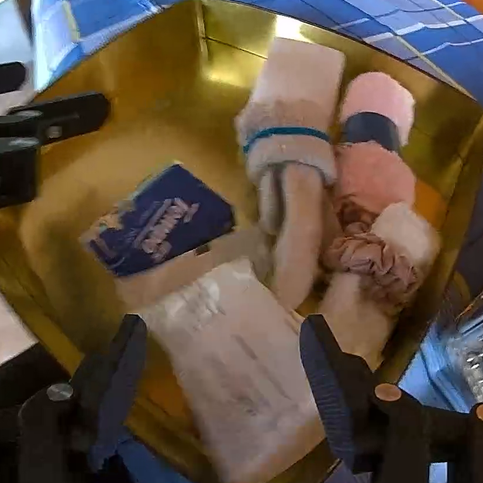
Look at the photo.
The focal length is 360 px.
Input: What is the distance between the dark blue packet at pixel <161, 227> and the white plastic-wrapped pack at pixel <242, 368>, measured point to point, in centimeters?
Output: approx. 8.6 centimeters
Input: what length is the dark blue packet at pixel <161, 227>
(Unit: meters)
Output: approx. 0.073 meters
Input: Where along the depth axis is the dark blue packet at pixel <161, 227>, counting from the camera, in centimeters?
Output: approx. 18.8 centimeters
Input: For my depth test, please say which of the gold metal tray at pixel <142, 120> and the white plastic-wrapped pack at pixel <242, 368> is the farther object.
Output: the gold metal tray
